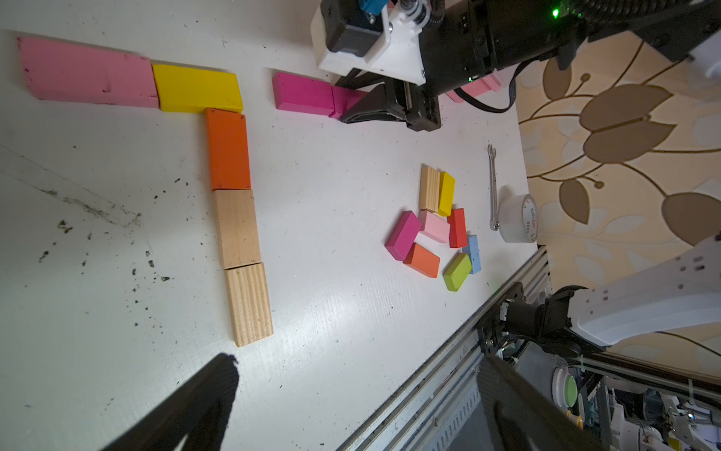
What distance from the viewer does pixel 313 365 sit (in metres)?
0.254

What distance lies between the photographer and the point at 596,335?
351mm

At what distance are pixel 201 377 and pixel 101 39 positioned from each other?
230mm

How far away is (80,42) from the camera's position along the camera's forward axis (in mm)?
168

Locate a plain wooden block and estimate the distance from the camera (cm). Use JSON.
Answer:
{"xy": [236, 228], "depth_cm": 20.6}

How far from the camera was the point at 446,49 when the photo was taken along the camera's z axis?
221 mm

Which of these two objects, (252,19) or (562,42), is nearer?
(562,42)

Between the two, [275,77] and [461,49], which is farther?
[275,77]

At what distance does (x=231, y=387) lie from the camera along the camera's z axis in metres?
0.092

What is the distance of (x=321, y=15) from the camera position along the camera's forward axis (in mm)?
175

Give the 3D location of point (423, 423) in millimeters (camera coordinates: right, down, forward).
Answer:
(88, 253, 342)

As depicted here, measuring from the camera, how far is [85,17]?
0.557 feet

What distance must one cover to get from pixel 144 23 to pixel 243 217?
0.499 ft

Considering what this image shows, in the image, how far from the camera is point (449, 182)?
395 millimetres

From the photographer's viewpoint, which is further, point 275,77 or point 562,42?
point 275,77

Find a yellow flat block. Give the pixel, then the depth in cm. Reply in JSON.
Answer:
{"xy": [196, 90], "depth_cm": 19.5}

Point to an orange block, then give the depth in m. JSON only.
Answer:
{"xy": [228, 151], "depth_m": 0.205}

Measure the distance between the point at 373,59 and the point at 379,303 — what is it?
24.2cm

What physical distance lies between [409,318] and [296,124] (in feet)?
0.882

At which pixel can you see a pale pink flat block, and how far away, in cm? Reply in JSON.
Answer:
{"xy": [88, 72], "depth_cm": 15.9}

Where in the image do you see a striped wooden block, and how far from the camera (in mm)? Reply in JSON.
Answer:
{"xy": [249, 305], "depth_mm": 209}

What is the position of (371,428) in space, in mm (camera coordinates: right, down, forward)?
(14, 220, 289)
